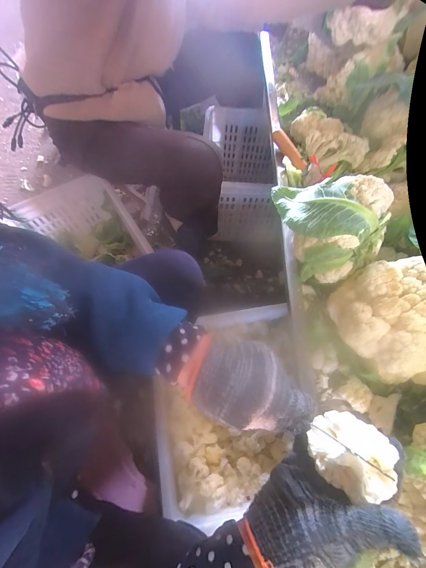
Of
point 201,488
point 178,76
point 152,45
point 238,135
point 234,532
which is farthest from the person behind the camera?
point 238,135

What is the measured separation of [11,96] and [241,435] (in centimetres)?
190.3

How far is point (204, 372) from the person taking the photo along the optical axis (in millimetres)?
247

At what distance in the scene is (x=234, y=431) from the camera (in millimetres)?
518

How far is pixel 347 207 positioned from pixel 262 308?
29.5 centimetres

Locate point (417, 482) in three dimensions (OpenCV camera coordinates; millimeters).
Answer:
(223, 216, 281)

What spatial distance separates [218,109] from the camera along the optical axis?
0.835 m

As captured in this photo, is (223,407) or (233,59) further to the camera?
(233,59)

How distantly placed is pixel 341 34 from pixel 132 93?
467 mm

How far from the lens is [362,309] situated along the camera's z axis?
34.6 cm

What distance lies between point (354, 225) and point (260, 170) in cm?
80.5

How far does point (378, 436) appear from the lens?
0.237 m

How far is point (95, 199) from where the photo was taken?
2.599 ft

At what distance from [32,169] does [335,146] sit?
1.285 metres

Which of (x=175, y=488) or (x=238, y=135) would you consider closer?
(x=175, y=488)

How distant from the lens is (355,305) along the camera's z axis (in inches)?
13.99

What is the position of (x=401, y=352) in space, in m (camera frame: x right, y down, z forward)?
(0.222, 0.081, 0.304)

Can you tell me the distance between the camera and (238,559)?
0.214 meters

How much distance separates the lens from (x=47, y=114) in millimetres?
647

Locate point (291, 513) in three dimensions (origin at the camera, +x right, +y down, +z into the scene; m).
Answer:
(0.066, 0.194, 0.218)

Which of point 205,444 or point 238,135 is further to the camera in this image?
point 238,135

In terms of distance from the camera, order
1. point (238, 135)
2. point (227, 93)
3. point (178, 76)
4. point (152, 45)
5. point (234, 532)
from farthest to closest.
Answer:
point (238, 135) → point (227, 93) → point (178, 76) → point (152, 45) → point (234, 532)

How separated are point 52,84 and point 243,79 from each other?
1.765 ft
